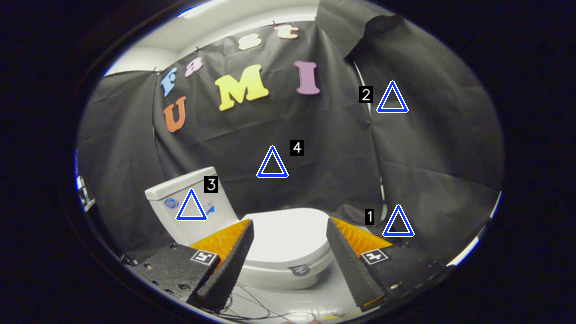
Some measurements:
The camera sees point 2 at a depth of 49.5 cm.
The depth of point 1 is 53.2 cm.
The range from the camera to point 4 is 104.8 cm.
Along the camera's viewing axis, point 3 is 47.4 cm out.
